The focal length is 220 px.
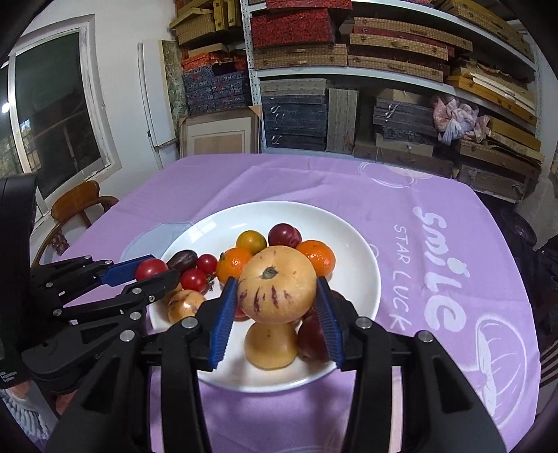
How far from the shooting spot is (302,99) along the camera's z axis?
106.5 centimetres

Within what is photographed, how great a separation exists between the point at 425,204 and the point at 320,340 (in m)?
0.37

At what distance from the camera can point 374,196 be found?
1.261ft

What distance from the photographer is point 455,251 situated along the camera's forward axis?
0.25m

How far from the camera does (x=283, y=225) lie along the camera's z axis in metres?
0.26

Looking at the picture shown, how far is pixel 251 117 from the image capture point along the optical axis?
114.8cm

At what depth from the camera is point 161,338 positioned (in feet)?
0.23

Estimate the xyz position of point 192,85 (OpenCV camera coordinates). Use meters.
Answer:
(-0.623, -1.075, 1.250)

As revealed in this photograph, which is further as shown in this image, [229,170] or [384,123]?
[384,123]

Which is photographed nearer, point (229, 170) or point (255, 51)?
point (229, 170)

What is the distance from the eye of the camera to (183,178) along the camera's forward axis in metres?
0.55

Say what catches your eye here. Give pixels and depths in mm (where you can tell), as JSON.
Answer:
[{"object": "window", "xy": [52, 104]}, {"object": "plate", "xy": [355, 264], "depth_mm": 234}, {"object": "wooden chair", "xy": [81, 206]}, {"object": "purple cloth", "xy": [435, 251], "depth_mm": 258}]

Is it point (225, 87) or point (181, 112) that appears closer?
point (225, 87)

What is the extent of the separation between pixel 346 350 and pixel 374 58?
4.059 feet

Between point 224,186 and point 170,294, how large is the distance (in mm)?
314

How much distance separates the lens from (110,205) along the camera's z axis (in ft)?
2.64

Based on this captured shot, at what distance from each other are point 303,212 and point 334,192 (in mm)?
135

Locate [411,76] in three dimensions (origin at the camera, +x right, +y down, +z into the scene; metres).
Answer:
(0.703, -0.788, 0.721)
